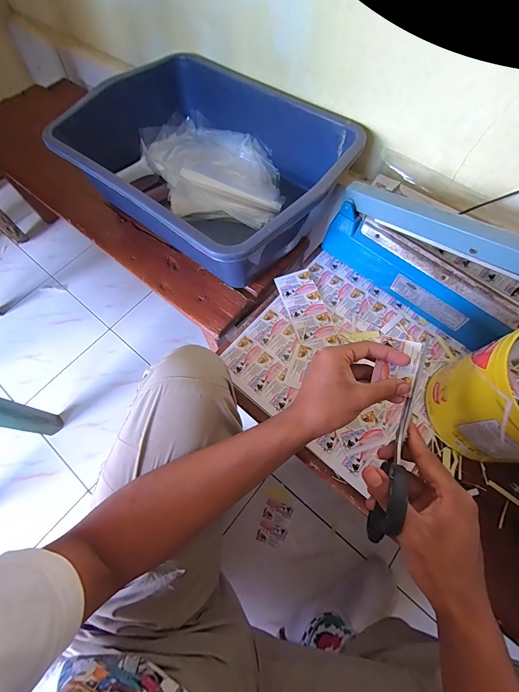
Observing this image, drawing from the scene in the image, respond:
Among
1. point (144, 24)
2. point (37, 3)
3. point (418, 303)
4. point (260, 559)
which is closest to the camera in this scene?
point (418, 303)

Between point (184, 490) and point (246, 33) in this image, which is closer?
point (184, 490)

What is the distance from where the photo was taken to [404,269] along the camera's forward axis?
480 millimetres

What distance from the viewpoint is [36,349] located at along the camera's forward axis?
0.850m

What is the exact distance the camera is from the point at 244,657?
14.52 inches

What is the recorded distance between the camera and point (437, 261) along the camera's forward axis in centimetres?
44.9

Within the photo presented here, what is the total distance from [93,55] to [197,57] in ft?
1.408

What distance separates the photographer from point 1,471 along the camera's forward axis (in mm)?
725

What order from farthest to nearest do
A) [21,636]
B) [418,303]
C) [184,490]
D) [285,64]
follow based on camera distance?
[285,64] > [418,303] > [184,490] > [21,636]

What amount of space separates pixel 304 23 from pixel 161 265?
1.516 ft

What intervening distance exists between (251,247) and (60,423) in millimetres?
678

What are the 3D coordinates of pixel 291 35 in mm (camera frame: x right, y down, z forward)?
(54, -528, 506)

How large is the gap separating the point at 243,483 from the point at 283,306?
0.312m

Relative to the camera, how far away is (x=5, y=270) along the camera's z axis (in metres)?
0.956

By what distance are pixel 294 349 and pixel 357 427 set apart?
154 millimetres

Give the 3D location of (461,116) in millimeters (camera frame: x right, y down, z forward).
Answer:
(294, -334, 433)

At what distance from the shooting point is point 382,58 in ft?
1.449

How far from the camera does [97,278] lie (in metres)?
0.932

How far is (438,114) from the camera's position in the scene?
450 mm

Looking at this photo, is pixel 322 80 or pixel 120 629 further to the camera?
pixel 322 80

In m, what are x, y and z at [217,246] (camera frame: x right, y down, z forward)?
(-0.058, -0.138, 0.411)

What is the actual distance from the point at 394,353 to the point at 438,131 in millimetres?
391
